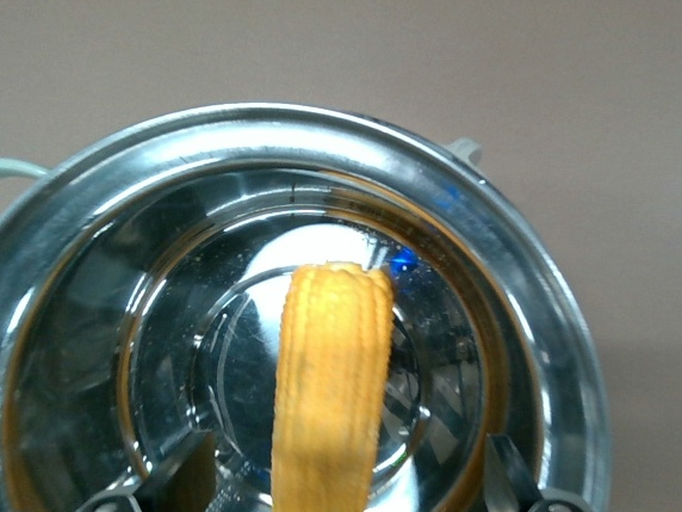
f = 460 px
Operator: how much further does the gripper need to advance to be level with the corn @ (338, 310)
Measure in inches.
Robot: Approx. 1 inch.
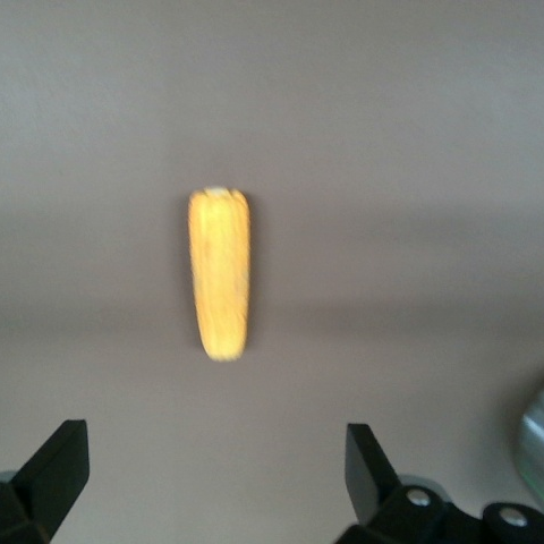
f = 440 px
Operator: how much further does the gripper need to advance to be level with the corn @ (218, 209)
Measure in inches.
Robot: Approx. 8 inches.
